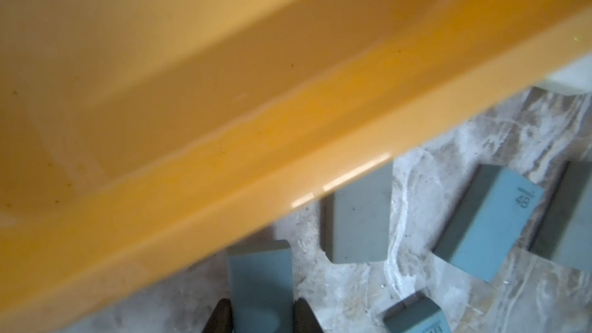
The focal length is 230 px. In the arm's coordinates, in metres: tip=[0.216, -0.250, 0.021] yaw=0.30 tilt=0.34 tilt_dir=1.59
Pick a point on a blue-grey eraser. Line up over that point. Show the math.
Blue-grey eraser: pixel (500, 200)
Where the gripper would land: (264, 310)
Error right in the image: about 0.099 m
Error up in the image: about 0.042 m
Image right, in the arm's axes = (cos(yaw), sin(yaw)) = (cos(0.30), sin(0.30)) = (0.955, 0.296)
Image up, in the arm's axes = (-sin(yaw), cos(yaw)) = (-0.296, 0.955)
Move = error right * image right + error up * image up = 0.099 * (0.955, 0.296) + 0.042 * (-0.296, 0.955) = (0.082, 0.069) m
New position = tip + move = (0.216, -0.250) + (0.082, 0.069) = (0.298, -0.181) m
Distance to move = sqrt(0.082^2 + 0.069^2) = 0.107 m
Lined up before moving (within 0.02 m)? 0.107 >= 0.02, so no
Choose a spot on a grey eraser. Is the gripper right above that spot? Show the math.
Grey eraser: pixel (358, 206)
Where the gripper would land: (264, 310)
Error right in the image: about 0.037 m
Error up in the image: about 0.040 m
Image right, in the arm's axes = (cos(yaw), sin(yaw)) = (cos(0.30), sin(0.30)) = (0.955, 0.296)
Image up, in the arm's axes = (-sin(yaw), cos(yaw)) = (-0.296, 0.955)
Move = error right * image right + error up * image up = 0.037 * (0.955, 0.296) + 0.040 * (-0.296, 0.955) = (0.023, 0.049) m
New position = tip + move = (0.216, -0.250) + (0.023, 0.049) = (0.239, -0.201) m
Distance to move = sqrt(0.023^2 + 0.049^2) = 0.054 m
Lined up (within 0.02 m)? 0.054 >= 0.02, so no
